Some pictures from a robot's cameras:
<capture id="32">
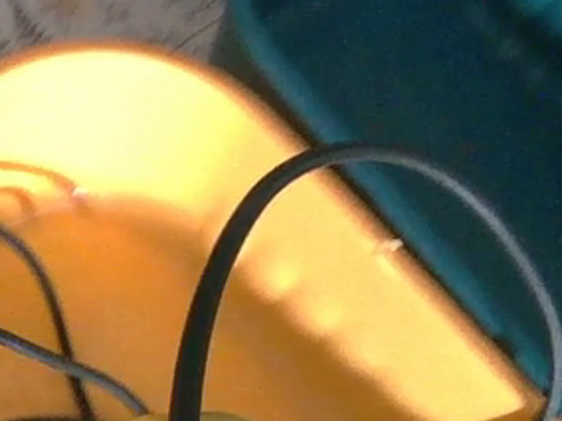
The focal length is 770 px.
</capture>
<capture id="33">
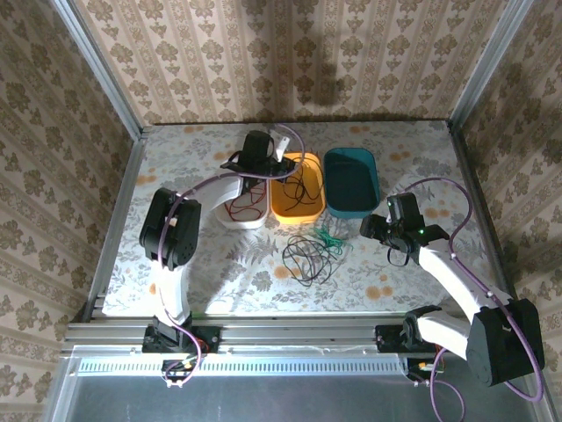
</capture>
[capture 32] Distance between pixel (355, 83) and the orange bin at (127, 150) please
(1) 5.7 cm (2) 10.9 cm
2
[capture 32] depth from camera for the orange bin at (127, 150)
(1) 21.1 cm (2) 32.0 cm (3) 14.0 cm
1
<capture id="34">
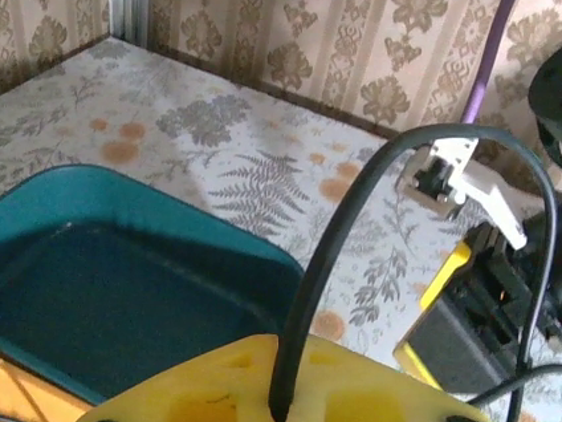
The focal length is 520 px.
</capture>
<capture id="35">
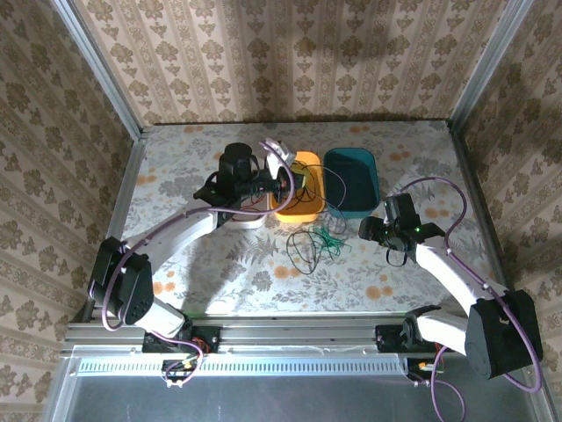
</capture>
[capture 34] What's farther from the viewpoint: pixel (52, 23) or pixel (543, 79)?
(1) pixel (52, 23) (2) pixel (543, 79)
1
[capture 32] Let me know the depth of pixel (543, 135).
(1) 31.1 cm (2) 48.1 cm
1
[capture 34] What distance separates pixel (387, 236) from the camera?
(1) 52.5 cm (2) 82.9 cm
1
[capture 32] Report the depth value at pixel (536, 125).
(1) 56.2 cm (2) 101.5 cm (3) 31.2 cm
3
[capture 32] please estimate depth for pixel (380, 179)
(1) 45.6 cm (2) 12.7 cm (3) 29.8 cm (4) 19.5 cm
4
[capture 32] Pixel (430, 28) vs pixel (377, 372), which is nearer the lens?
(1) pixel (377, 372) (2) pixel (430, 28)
1
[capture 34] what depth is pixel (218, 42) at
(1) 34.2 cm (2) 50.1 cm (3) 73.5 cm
3
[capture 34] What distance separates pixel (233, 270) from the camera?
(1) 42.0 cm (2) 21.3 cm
1
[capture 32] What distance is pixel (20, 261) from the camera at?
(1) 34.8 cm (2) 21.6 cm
2
